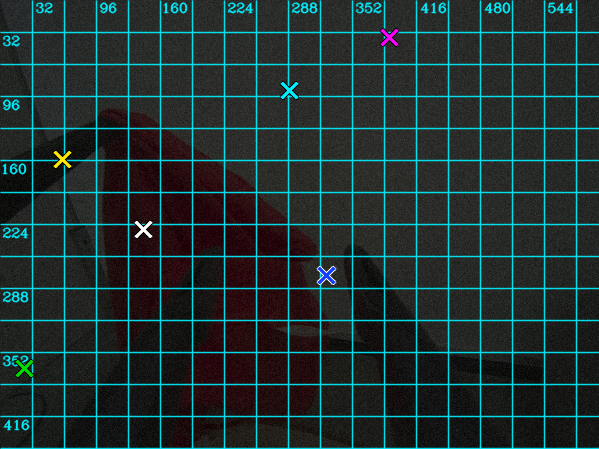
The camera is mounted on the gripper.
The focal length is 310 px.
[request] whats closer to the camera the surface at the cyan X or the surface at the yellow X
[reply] The surface at the yellow X.
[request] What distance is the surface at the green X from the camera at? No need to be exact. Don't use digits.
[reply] Sixty-nine centimetres.
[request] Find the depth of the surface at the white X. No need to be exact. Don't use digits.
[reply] Nineteen centimetres.
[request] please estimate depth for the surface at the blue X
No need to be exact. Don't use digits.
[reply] Seventy-one centimetres.
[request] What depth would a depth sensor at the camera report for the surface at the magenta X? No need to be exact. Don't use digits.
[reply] Fifty-one centimetres.
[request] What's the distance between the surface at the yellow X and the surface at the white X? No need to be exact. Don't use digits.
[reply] Six centimetres.
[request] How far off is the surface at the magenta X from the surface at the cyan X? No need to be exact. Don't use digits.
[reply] Nineteen centimetres.
